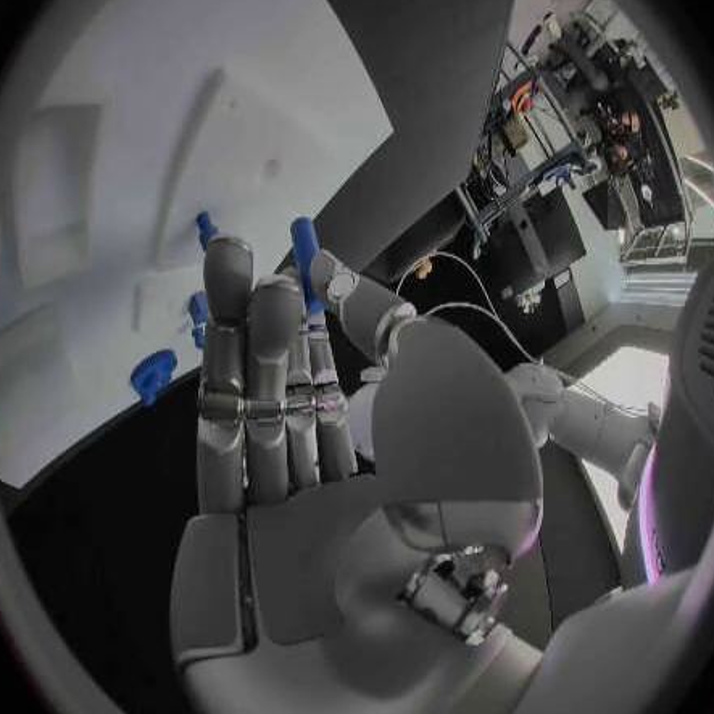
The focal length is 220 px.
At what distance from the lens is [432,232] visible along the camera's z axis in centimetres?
120.2

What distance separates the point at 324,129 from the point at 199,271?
13.4 cm

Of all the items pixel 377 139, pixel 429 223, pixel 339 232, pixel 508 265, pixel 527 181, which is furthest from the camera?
pixel 429 223

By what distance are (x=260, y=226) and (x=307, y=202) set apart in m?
0.050

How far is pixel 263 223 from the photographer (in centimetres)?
16.2

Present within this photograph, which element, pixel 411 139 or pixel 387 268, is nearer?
pixel 411 139

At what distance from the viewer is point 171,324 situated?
171 millimetres

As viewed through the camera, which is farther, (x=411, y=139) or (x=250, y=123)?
(x=411, y=139)

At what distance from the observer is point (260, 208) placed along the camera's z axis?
14.3cm

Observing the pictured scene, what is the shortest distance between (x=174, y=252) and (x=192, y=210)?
31 millimetres

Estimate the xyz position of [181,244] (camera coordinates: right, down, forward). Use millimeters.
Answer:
(-117, -60, 108)

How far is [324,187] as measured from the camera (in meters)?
0.181

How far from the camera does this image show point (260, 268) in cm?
22.4

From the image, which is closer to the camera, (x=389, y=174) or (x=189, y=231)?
(x=189, y=231)

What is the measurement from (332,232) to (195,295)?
0.196 metres

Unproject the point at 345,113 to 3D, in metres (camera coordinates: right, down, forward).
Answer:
(-0.008, -0.137, 0.115)

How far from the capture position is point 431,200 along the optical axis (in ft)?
1.477

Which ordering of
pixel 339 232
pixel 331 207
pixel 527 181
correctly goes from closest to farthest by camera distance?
pixel 331 207
pixel 339 232
pixel 527 181

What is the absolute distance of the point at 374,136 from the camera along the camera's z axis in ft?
0.507

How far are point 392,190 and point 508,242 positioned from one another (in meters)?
0.909

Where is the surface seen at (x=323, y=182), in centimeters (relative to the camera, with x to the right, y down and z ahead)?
(-3.1, -12.7, 17.2)

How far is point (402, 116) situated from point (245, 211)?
156 millimetres

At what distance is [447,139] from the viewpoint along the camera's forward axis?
0.226 meters
